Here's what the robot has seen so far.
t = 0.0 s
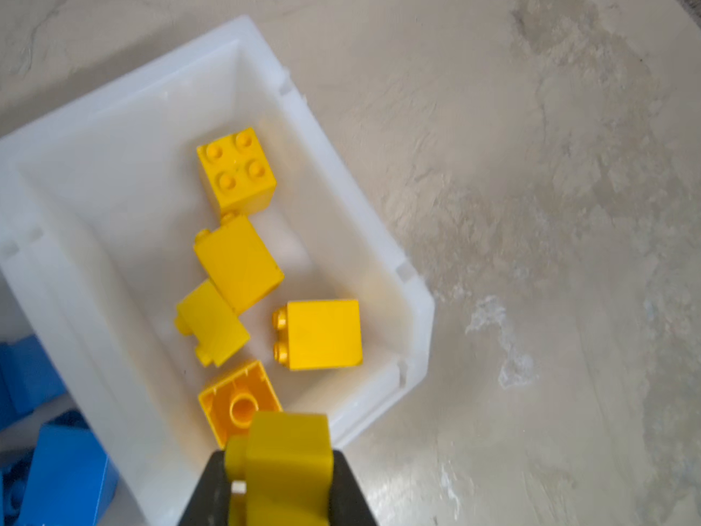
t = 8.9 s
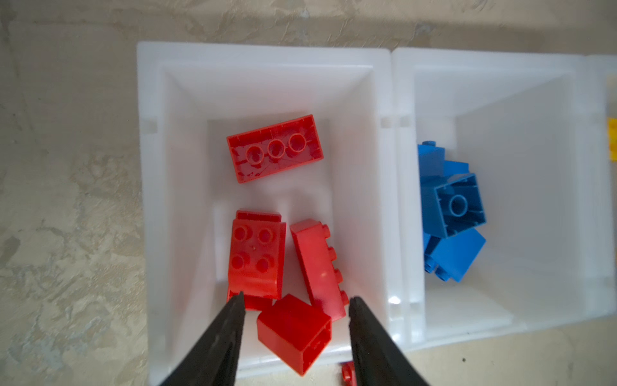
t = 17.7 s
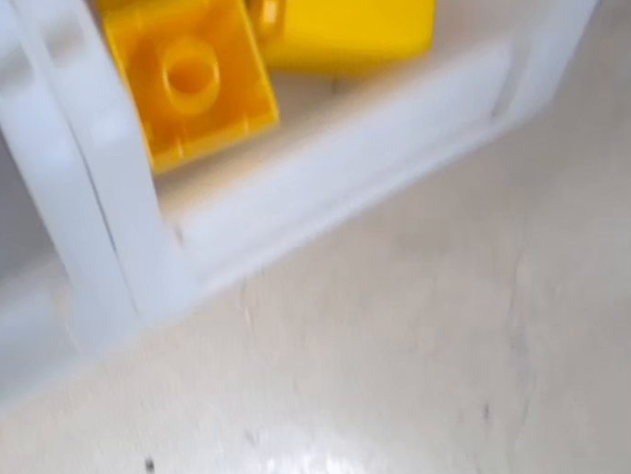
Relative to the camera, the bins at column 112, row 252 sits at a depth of 11.9 centimetres.
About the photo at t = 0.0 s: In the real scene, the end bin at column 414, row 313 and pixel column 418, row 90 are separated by 17.6 centimetres, point to point.
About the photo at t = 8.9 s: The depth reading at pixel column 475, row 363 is 20.3 centimetres.
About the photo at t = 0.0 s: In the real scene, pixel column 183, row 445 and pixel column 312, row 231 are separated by 11.6 centimetres, point to point.
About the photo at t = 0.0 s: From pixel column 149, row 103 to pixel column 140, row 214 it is 7.5 centimetres.
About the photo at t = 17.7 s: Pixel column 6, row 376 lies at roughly 12.8 centimetres from the camera.
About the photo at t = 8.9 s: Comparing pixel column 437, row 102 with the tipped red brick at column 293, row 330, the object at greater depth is pixel column 437, row 102.
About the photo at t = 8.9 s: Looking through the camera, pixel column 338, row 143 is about 16.3 centimetres away.
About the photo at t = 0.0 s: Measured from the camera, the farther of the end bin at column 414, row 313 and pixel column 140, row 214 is pixel column 140, row 214.
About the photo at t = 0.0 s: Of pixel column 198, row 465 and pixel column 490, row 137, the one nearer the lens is pixel column 198, row 465.
